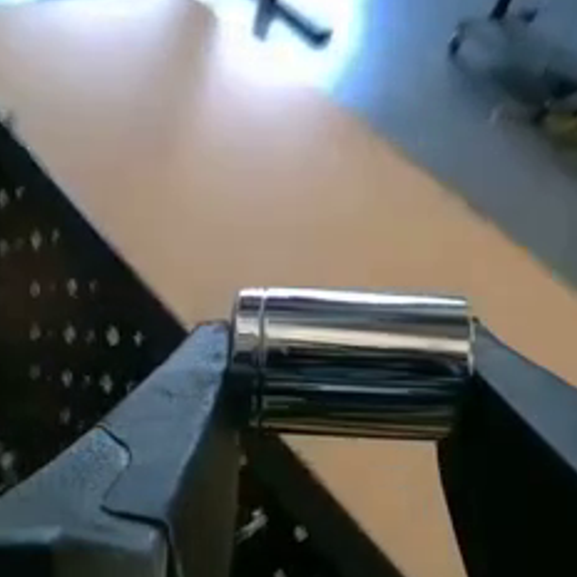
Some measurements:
From the camera's viewpoint, the farther of the shiny metal cylinder and the peg board is the peg board.
From the image, the width of the shiny metal cylinder is estimated at 1.6 cm.
Tip to tip, the shiny metal cylinder measures about 2.7 cm.
